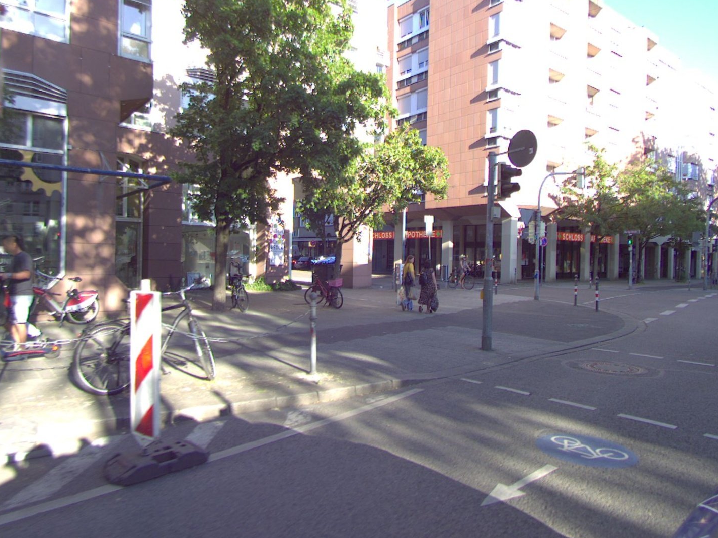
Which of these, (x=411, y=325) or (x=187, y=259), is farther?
(x=187, y=259)

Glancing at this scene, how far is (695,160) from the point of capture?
54088 millimetres

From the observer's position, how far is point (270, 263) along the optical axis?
70.2 ft

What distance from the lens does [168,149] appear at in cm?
1826

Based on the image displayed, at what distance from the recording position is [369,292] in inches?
840

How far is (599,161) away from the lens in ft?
111

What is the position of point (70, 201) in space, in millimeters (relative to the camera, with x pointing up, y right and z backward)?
(1420, -6337, -10407)

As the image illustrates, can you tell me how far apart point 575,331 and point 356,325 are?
15.5 ft

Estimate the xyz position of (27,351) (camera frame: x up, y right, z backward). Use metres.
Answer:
(-1.11, -4.64, -6.63)

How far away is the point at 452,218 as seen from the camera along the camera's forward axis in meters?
37.2

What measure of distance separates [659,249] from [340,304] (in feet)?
145

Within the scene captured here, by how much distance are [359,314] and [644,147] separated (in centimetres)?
3856

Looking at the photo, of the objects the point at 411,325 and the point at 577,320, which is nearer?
the point at 411,325

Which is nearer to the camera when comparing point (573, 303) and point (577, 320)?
point (577, 320)

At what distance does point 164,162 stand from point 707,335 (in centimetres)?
1694

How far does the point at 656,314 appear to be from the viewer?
15.4m

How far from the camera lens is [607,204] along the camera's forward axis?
111 ft

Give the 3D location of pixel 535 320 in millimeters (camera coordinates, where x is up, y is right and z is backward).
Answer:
(-1232, 4373, -13012)

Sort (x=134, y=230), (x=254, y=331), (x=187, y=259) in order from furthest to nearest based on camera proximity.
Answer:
(x=187, y=259), (x=134, y=230), (x=254, y=331)

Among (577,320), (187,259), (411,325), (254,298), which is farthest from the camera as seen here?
(187,259)

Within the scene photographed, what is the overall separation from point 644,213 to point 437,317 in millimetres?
25026

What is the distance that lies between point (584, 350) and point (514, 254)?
25.3 metres

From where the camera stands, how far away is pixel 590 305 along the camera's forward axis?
1723 centimetres
